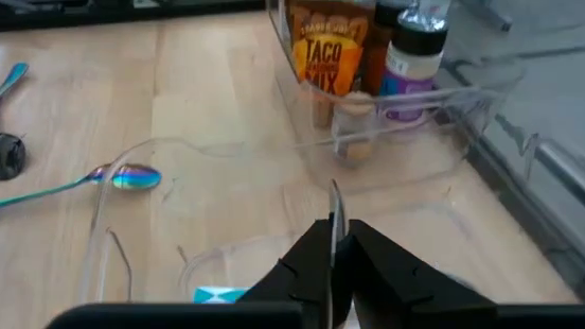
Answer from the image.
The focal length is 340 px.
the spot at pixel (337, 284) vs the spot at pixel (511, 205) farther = the spot at pixel (511, 205)
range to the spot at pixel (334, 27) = 29 cm
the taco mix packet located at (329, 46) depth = 30 cm
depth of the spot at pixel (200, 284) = 24 cm
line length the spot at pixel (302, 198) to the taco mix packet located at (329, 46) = 14 cm
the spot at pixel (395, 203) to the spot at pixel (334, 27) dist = 16 cm
